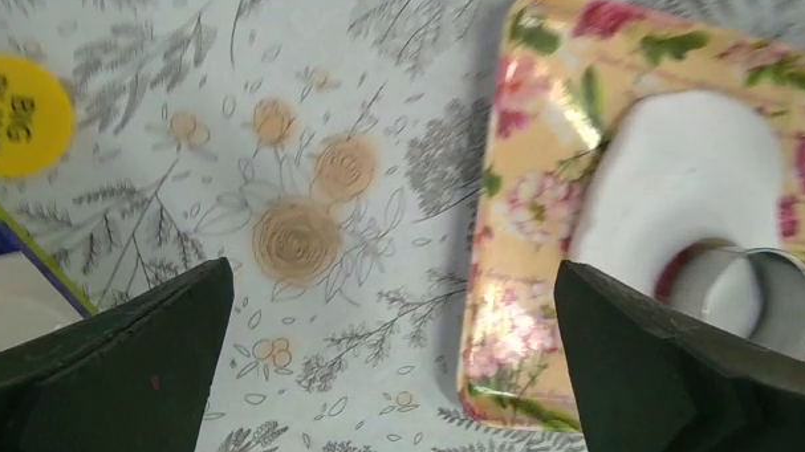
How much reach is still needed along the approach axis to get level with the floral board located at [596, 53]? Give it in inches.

~6.6 in.

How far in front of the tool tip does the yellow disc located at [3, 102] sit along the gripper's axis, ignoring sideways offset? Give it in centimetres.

~9.8 cm.

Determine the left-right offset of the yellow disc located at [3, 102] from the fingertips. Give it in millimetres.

161 mm to the left.

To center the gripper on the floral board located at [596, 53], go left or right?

Right.

